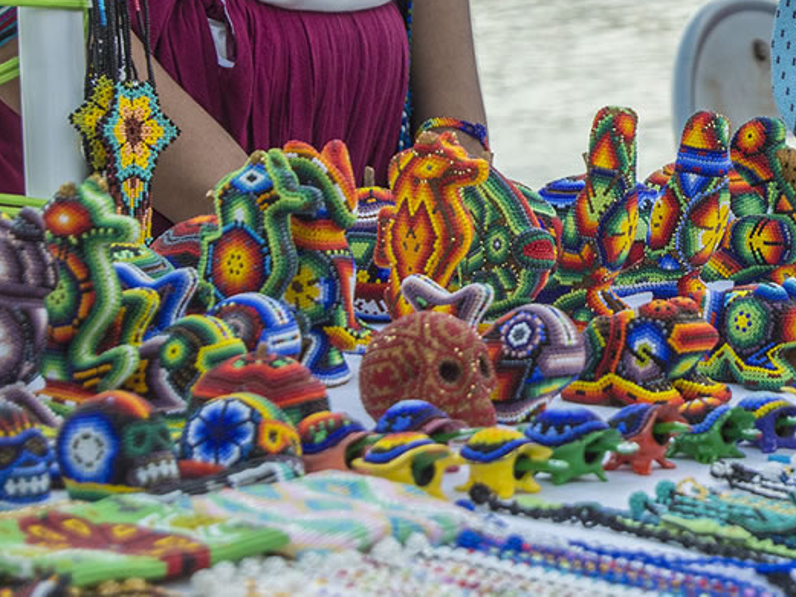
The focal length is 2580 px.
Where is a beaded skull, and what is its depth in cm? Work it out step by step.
Position in the image: (430, 368)
Edges: (361, 356), (491, 379)
Size in pixels = sqrt((491 - 361)^2 + (379 - 356)^2) = 132 px
Physical size: about 6.9 cm
Distance = focal length * physical size / size in pixels = 2580 * 6.9 / 132 = 134.9 cm
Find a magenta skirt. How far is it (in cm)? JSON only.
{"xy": [191, 40], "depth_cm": 177.6}
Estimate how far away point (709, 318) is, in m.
1.48
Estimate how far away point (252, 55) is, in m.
1.79
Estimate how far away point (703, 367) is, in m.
1.47
